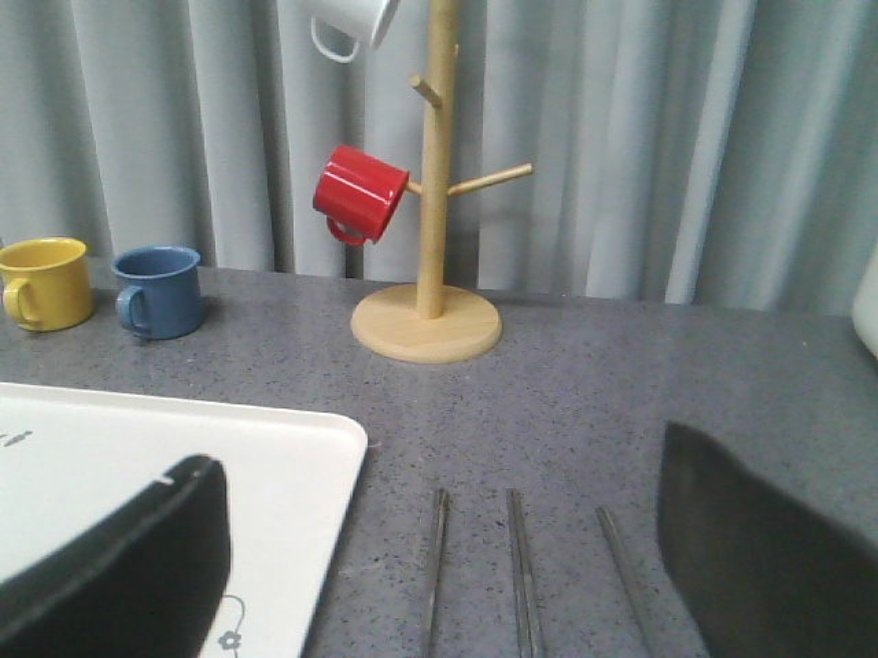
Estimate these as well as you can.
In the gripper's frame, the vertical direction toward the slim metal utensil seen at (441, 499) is down.
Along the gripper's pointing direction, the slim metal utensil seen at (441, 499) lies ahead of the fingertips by 28.5 cm.
